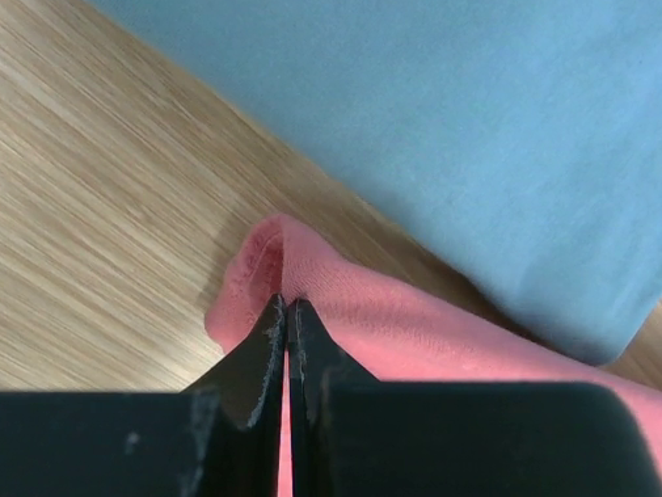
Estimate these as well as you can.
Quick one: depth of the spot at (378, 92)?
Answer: 15.2 cm.
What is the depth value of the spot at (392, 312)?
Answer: 17.3 cm.
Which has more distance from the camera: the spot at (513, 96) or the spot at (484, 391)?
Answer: The spot at (513, 96).
